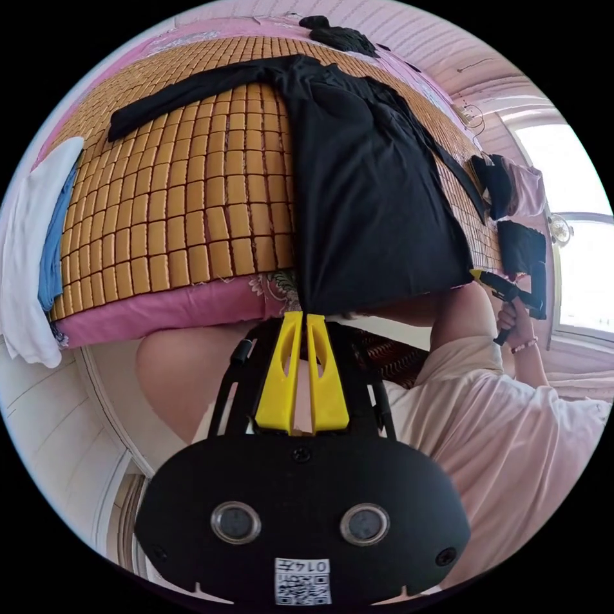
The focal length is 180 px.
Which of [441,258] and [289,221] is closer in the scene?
[289,221]

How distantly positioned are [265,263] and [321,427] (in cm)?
16.5

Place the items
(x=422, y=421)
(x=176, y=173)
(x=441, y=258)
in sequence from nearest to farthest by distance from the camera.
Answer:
(x=176, y=173), (x=422, y=421), (x=441, y=258)

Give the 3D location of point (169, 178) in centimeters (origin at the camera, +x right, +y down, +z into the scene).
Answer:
(-15.8, -15.0, 14.2)

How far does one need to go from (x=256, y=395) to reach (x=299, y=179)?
22.6cm

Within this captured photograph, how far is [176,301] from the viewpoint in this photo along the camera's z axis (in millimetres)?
165

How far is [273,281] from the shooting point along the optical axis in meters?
0.196

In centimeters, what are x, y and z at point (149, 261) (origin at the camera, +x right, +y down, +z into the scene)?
(-16.5, -4.9, 14.5)

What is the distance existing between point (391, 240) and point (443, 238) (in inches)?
6.64

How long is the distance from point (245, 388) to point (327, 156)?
277 millimetres

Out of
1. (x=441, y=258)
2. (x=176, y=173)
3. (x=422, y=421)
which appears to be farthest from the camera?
(x=441, y=258)

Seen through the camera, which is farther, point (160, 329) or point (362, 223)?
point (362, 223)

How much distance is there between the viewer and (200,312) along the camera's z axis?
7.09 inches

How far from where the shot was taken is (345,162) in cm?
20.7

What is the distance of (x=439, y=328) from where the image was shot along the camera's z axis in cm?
38.1

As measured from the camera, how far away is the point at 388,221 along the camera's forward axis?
24.0 cm

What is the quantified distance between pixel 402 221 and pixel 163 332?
37.3 cm

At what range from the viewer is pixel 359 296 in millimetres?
232

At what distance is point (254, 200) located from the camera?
0.177 meters

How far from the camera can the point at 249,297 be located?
190 millimetres

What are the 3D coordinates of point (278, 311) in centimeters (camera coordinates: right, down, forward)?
(-3.3, 0.5, 20.4)

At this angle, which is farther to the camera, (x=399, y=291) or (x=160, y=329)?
(x=399, y=291)

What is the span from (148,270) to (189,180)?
0.109 m
